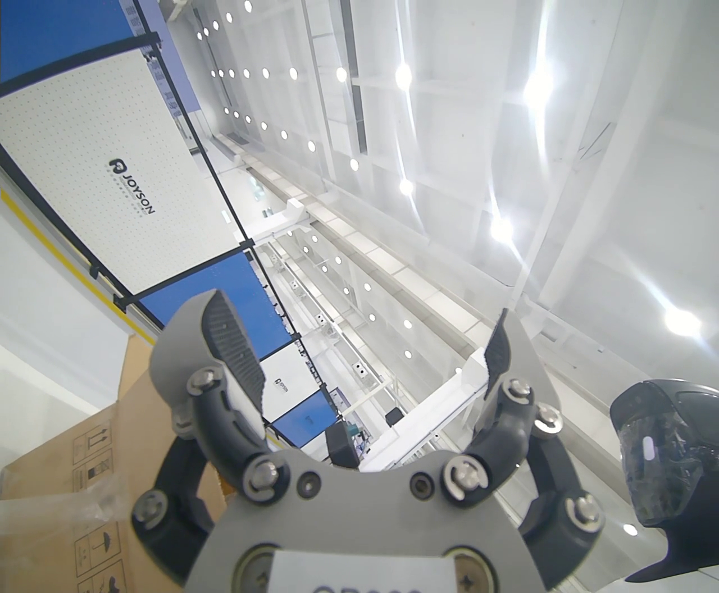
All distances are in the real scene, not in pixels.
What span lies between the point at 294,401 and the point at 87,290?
3.084m

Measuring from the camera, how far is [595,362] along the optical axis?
4.777 metres

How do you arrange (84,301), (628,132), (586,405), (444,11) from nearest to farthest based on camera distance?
1. (84,301)
2. (628,132)
3. (444,11)
4. (586,405)

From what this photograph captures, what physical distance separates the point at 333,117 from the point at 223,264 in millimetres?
5995

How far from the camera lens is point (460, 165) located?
4918mm

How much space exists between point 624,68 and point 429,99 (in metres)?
2.886

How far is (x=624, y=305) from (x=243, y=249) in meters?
5.277

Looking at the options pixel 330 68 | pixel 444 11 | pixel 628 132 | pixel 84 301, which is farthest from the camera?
pixel 330 68

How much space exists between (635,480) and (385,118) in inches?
261.52

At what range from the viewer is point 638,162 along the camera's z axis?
2.905 m

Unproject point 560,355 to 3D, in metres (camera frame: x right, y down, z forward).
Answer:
(3.889, 1.181, 5.277)

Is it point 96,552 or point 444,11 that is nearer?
point 96,552

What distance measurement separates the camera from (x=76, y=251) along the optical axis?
185.1 centimetres

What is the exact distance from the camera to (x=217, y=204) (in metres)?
2.149

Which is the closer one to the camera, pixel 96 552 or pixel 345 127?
pixel 96 552

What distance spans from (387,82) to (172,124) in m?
4.765

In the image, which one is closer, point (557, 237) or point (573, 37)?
point (573, 37)

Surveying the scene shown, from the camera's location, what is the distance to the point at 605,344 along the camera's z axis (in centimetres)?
442.9

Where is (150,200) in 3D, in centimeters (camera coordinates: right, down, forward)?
(-159.0, -70.3, 188.7)

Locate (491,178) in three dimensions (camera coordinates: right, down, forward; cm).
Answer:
(215.5, -204.4, 459.1)

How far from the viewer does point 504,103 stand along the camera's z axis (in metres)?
3.817

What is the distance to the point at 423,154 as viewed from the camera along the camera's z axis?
538.4cm

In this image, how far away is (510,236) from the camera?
4926 mm
